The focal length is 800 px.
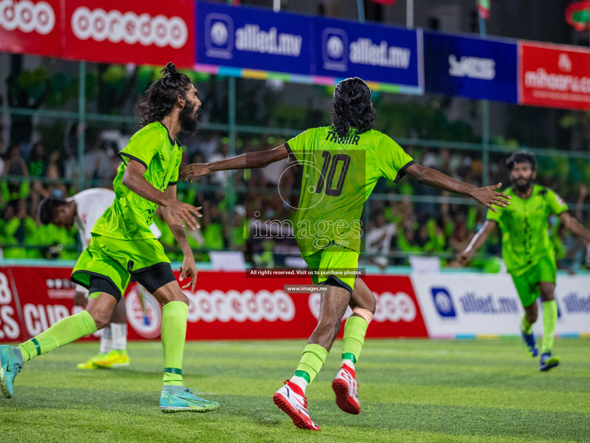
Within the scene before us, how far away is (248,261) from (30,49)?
5574mm

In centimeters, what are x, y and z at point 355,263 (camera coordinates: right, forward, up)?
(38, 497, -26)

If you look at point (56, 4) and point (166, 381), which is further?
point (56, 4)

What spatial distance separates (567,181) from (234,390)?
713 inches

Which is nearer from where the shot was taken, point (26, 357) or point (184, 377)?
point (26, 357)

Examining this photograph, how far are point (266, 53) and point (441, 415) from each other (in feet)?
34.2

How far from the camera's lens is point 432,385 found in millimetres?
7351

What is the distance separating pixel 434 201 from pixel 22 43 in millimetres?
9557

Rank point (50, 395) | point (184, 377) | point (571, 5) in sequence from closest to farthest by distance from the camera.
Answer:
point (50, 395)
point (184, 377)
point (571, 5)

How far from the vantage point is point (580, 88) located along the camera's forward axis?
1845 cm

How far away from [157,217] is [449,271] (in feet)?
20.6

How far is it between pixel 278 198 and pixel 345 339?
40.0 ft

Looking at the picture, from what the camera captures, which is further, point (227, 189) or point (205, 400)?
point (227, 189)

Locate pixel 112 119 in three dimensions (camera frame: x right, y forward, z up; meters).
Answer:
(-3.42, 15.00, 1.91)

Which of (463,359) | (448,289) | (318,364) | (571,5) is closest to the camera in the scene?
(318,364)

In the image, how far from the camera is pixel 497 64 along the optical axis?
17458 millimetres

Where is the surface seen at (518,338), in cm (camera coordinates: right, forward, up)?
(436, 1553, -228)

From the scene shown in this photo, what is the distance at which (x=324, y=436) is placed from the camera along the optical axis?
4.55 metres

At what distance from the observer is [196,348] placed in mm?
11535

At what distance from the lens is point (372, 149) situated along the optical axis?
196 inches

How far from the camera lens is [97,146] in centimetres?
1608

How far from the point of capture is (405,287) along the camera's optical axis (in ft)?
48.8

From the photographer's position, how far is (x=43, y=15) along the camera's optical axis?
12773 millimetres
